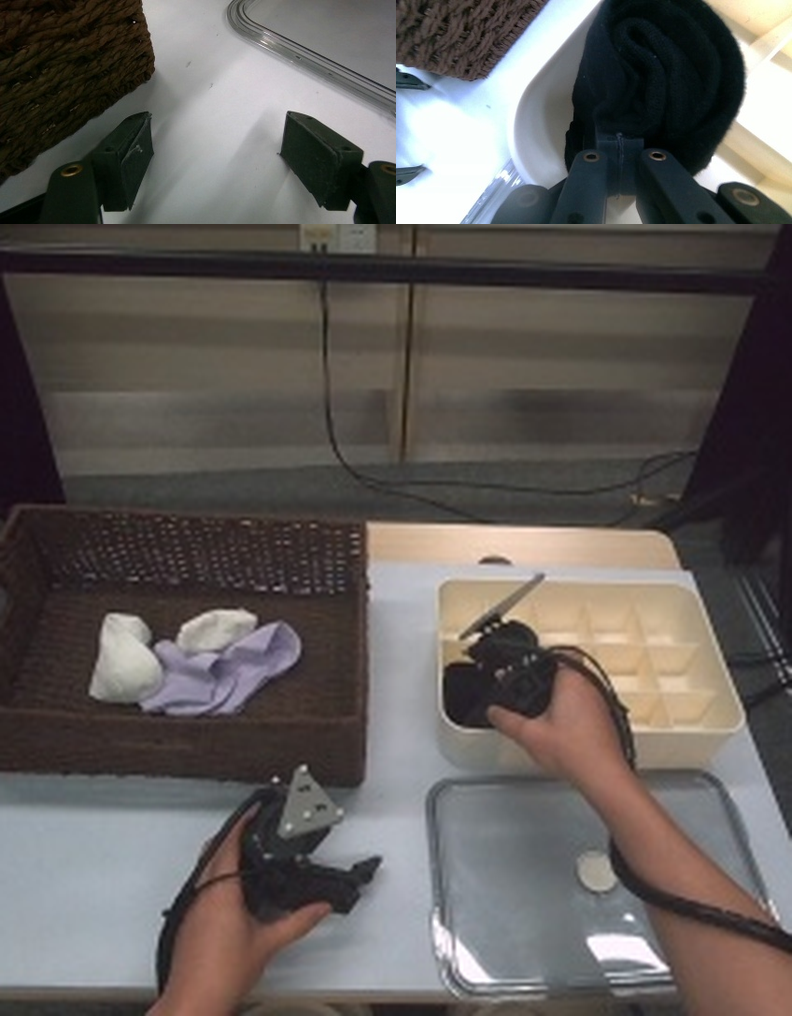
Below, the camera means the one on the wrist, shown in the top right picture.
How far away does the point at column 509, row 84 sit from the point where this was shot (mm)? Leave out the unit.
157
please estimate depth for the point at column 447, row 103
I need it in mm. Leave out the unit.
167
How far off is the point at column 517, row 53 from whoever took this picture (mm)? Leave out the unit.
157
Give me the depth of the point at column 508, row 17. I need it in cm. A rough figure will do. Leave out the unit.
14
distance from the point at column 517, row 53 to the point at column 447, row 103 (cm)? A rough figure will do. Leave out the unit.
7
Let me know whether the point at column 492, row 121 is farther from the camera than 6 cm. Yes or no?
yes
